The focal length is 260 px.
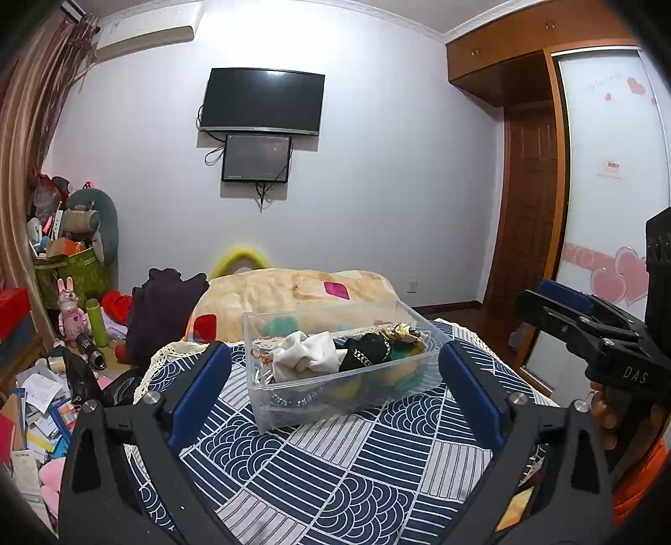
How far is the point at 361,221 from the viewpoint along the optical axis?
1.72 meters

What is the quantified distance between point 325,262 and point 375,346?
4.842 feet

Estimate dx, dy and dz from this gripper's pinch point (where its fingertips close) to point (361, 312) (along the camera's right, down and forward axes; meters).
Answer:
(0.042, 0.033, 0.291)

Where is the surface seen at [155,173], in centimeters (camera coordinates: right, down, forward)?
(-111.0, -60.2, 121.5)

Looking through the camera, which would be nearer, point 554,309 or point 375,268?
point 554,309

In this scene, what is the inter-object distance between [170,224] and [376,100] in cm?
159.2

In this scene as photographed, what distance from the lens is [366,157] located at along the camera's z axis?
1599mm

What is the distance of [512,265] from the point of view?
74.11 inches

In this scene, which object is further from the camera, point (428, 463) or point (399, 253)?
point (399, 253)

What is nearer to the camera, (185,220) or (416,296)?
(185,220)

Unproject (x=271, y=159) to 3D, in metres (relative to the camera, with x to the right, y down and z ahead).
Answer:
(-0.371, -0.649, 1.360)

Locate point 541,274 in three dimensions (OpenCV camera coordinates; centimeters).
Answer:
(163.5, 2.7, 157.7)

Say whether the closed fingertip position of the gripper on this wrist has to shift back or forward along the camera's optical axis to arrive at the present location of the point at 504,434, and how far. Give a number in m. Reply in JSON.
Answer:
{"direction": "back", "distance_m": 0.077}

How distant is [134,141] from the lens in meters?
1.09

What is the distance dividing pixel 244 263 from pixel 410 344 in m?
1.41

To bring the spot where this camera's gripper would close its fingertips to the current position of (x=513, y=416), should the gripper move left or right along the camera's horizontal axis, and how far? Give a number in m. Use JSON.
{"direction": "right", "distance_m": 0.054}

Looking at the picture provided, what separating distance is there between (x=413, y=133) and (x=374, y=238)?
846 millimetres

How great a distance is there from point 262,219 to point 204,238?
1.259 feet

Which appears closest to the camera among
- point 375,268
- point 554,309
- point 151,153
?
point 554,309

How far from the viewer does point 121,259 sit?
4.175 ft

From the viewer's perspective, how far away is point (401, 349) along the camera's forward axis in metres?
0.32

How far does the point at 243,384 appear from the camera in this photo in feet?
1.01

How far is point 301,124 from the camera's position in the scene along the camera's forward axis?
1353 millimetres

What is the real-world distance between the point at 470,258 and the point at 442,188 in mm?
725

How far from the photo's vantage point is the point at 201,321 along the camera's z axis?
644mm

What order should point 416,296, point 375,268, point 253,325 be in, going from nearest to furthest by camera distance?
point 253,325, point 375,268, point 416,296

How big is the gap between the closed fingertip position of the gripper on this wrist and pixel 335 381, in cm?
13.4
